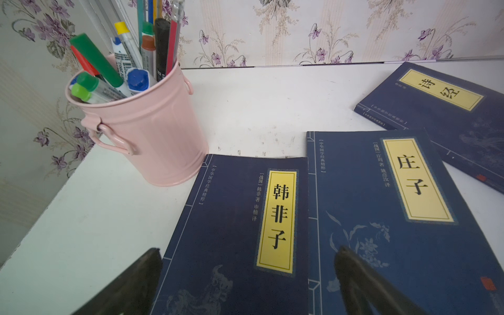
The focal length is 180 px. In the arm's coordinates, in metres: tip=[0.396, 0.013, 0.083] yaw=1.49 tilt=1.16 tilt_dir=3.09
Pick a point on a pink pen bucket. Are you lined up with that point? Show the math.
Pink pen bucket: at (152, 130)
Going straight down, the gripper lands at: (256, 277)
Gap right in the image ≈ -0.089 m
Gap up in the image ≈ 0.098 m
Image right, in the arm's axes = (cos(yaw), sin(yaw)) = (cos(1.49), sin(1.49)) = (0.081, 0.997)
Image up, in the arm's axes = (-sin(yaw), cos(yaw)) = (-0.997, 0.081)
Move = gap right × image right + gap up × image up = -0.089 × (0.081, 0.997) + 0.098 × (-0.997, 0.081) = (-0.105, -0.081) m
Goal = tip + move = (0.396, 0.013) + (-0.105, -0.081) = (0.291, -0.068) m
Distance to move = √((-0.105)² + (-0.081)²) = 0.133 m
Lined up (within 0.02 m)? 0.133 ≥ 0.02, so no
